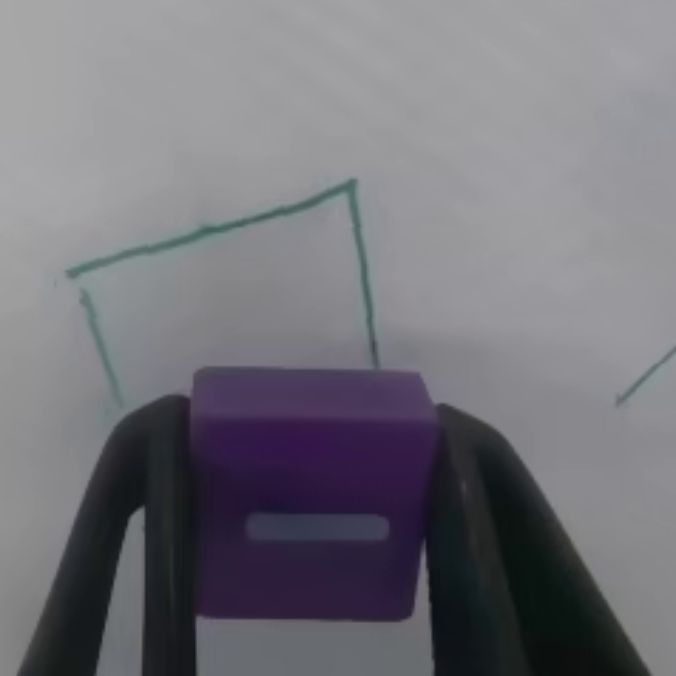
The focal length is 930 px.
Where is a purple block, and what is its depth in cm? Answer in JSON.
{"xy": [311, 438], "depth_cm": 10.7}
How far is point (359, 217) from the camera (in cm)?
14.1
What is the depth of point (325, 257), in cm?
14.4
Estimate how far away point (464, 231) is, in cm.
14.2
